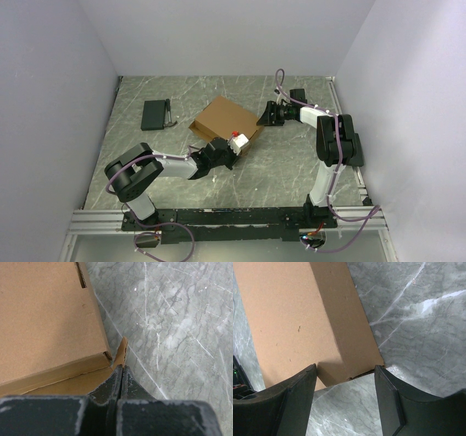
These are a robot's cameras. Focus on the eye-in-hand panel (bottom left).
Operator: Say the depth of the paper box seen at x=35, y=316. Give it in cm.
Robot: 13.4cm
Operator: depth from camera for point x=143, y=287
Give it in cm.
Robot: 20.7cm
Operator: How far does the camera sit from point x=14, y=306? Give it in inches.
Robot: 5.4in
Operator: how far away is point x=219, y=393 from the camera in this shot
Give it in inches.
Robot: 6.9in
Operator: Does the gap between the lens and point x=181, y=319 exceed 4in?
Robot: Yes
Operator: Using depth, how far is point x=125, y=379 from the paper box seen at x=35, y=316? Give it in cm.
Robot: 9.1cm
